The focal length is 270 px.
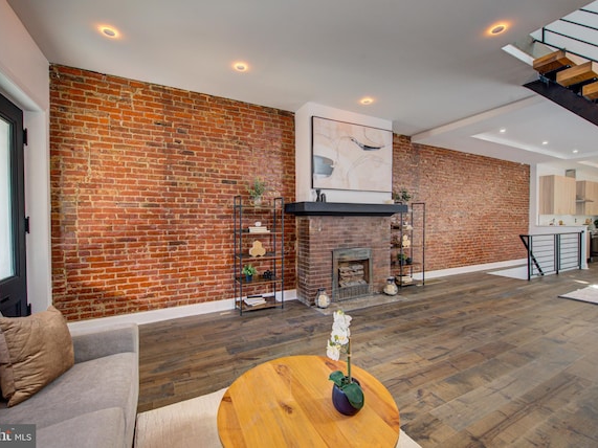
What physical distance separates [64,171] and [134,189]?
2.23 feet

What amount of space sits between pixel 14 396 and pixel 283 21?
295 cm

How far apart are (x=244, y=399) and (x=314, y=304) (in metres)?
2.70

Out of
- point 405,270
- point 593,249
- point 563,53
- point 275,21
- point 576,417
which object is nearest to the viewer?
point 576,417

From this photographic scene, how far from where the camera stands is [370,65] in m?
2.97

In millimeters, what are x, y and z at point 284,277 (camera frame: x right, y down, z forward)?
(-226, 836, 4211)

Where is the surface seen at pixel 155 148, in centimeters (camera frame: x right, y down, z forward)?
(-178, -94, 336)

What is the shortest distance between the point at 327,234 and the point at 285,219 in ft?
2.28

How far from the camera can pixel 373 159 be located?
4463 millimetres

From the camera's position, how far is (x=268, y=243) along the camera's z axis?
4.10m

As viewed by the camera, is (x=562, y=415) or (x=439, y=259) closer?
(x=562, y=415)

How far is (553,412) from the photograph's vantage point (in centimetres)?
180

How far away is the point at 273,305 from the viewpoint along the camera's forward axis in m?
3.83

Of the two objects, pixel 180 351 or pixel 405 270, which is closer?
pixel 180 351

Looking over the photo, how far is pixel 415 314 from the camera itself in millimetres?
3610

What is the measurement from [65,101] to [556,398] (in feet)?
17.1

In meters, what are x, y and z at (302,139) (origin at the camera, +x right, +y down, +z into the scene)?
(0.05, -1.27, 4.08)

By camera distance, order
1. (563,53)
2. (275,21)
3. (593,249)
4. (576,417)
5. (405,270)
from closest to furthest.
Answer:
(576,417), (275,21), (563,53), (405,270), (593,249)

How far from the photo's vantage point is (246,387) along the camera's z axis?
1.42 m

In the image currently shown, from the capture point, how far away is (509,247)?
719 cm

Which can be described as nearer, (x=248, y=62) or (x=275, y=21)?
(x=275, y=21)

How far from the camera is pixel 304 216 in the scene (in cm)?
405

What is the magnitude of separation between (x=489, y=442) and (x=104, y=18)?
4.07 meters
